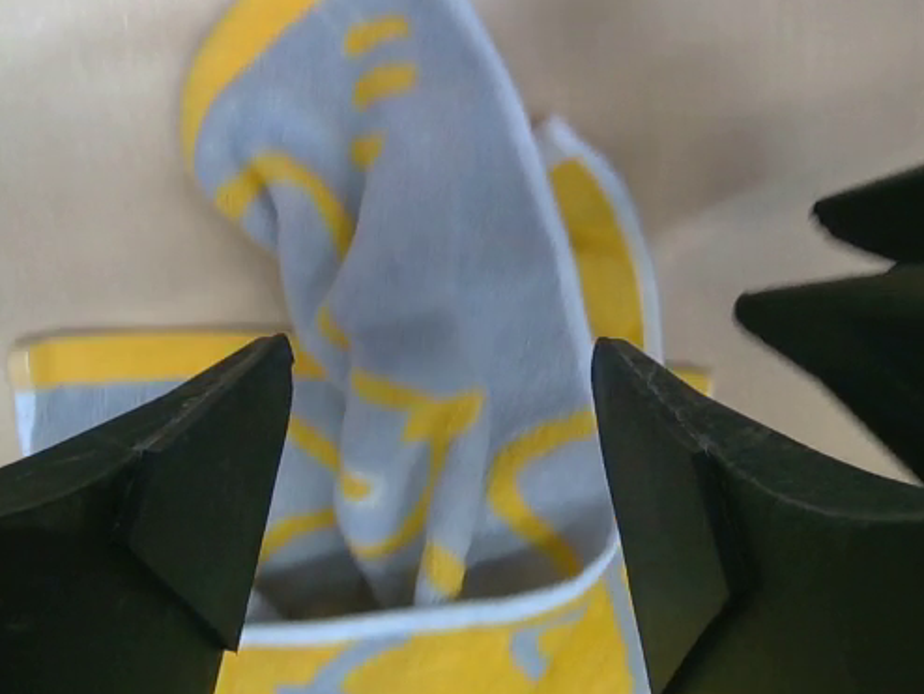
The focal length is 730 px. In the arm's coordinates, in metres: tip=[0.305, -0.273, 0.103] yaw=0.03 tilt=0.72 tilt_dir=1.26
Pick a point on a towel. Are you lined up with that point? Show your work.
Towel: pixel (457, 244)
Where the gripper would land, going straight down: (399, 298)
Gap right in the image ≈ 0.018 m
Gap up in the image ≈ 0.011 m
Image right, in the arm's axes = (cos(yaw), sin(yaw)) = (cos(0.03), sin(0.03)) = (1.000, 0.030)
Image up, in the arm's axes = (-sin(yaw), cos(yaw)) = (-0.030, 1.000)
Move = gap right * image right + gap up * image up = 0.018 * (1.000, 0.030) + 0.011 * (-0.030, 1.000) = (0.018, 0.012) m
Target = tip + move = (0.305, -0.273) + (0.018, 0.012) = (0.323, -0.261) m
Length of the move = sqrt(0.018^2 + 0.012^2) = 0.022 m
Lined up (within 0.02 m)? 0.022 >= 0.02, so no
